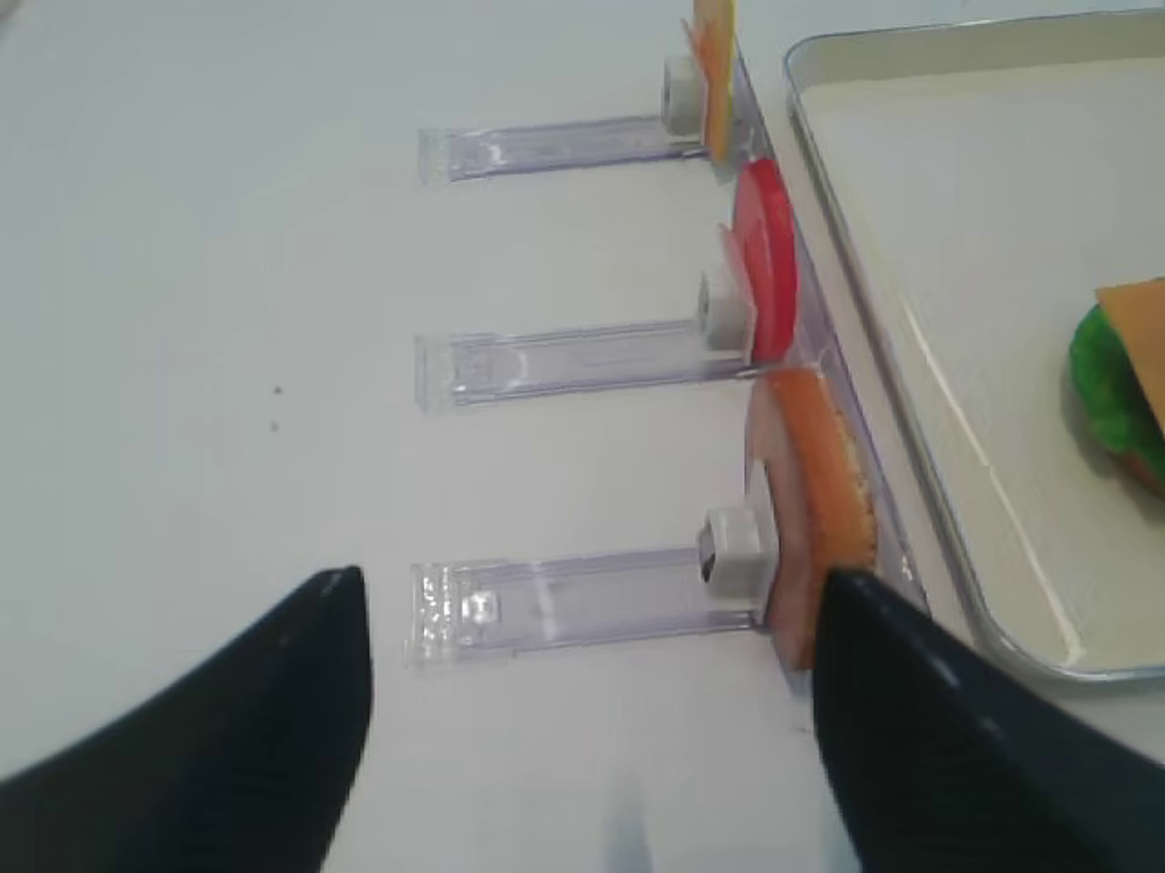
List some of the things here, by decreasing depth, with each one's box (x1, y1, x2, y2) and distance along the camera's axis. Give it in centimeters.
- clear plastic rail: [419, 115, 706, 184]; 48.6 cm
- white tray: [786, 11, 1165, 680]; 45.6 cm
- clear plastic rail: [415, 320, 752, 411]; 39.8 cm
- clear plastic rail: [411, 547, 755, 664]; 32.9 cm

